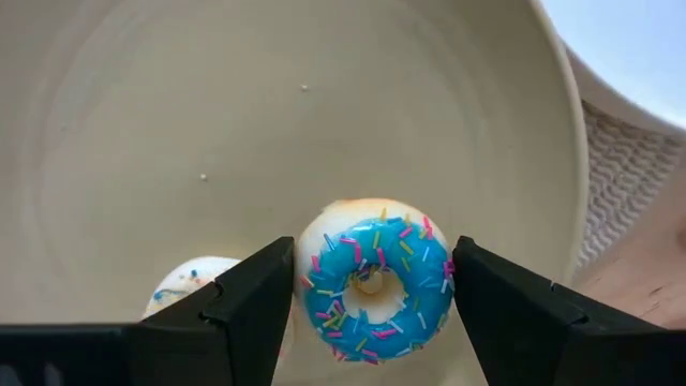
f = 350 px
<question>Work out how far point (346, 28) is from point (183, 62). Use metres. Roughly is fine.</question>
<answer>0.06</answer>
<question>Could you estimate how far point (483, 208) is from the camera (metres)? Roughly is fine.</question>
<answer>0.12</answer>
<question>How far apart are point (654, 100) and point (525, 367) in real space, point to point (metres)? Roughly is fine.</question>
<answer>0.10</answer>
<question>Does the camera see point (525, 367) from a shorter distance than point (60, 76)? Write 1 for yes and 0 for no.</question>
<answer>1</answer>
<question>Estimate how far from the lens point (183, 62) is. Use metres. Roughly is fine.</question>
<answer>0.12</answer>
